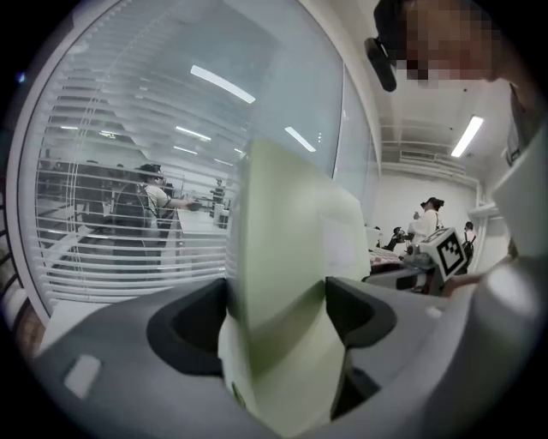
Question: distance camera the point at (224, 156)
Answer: ~31.5 centimetres

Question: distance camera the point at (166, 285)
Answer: ~24.7 centimetres

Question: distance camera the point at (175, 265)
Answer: ~27.2 centimetres

